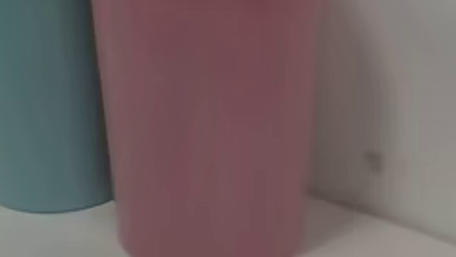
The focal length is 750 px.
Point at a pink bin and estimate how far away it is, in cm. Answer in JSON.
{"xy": [207, 67], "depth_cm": 46.2}
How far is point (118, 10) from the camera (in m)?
0.461
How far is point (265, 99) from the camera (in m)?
0.485
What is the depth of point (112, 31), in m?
0.477
